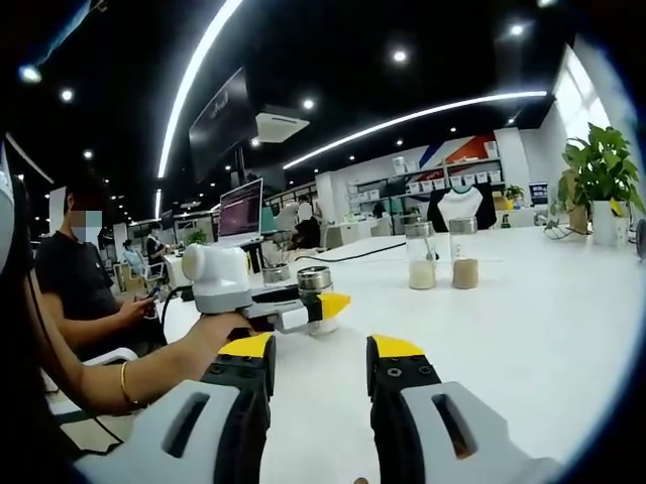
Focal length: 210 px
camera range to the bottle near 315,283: 0.26 metres.
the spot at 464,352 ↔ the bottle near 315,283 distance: 0.20 metres.
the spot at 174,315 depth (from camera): 0.38 metres.
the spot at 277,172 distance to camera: 2.16 metres.
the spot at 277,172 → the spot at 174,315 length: 2.00 metres.
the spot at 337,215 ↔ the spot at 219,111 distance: 5.21 metres.
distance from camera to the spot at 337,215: 5.87 metres.
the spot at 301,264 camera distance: 0.78 metres.
